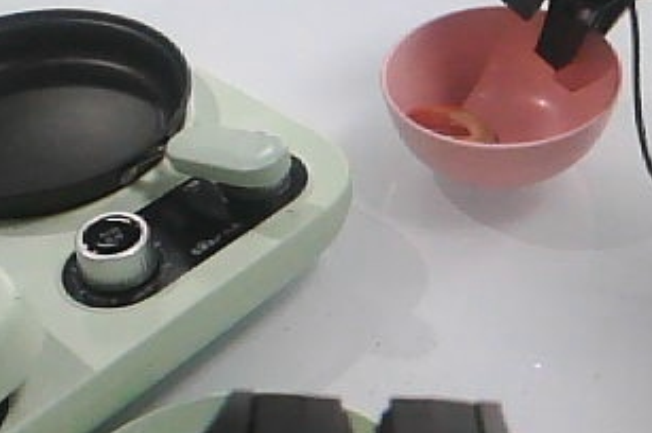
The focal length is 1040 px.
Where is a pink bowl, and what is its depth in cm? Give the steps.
Location: (438, 79)
Endpoints: (388, 60), (599, 131)
Size in the image = √((599 - 388)² + (131 - 60)²) = 223 px
Physical size ≈ 12.7 cm
Distance = focal length · physical size / size in the image = 1040 · 12.7 / 223 = 59.2 cm
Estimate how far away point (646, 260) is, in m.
0.556
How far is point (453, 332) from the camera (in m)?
0.522
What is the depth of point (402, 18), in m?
0.746
